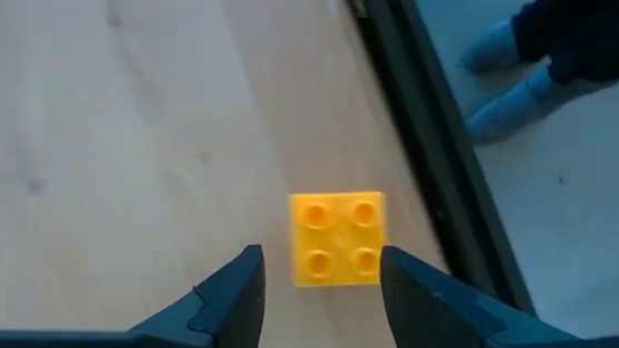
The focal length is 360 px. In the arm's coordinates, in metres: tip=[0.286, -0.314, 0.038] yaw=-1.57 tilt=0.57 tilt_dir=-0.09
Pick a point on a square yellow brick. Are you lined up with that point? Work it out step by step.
Square yellow brick: pixel (339, 239)
Where the gripper would land: (313, 269)
Offset right in the picture ≈ 0.010 m
Offset up in the picture ≈ 0.011 m
Picture right, in the arm's axes = (cos(yaw), sin(yaw)) = (cos(-1.57), sin(-1.57)) = (0.001, -1.000)
Picture up, in the arm's axes = (-sin(yaw), cos(yaw)) = (1.000, 0.001)
Move = offset right × picture right + offset up × picture up = 0.010 × (0.001, -1.000) + 0.011 × (1.000, 0.001) = (0.011, -0.010) m
Target = tip + move = (0.286, -0.314) + (0.011, -0.010) = (0.297, -0.324) m
Length of the move = √(0.011² + (-0.010)²) = 0.015 m
Lined up (within 0.02 m)? 0.015 < 0.02, so yes
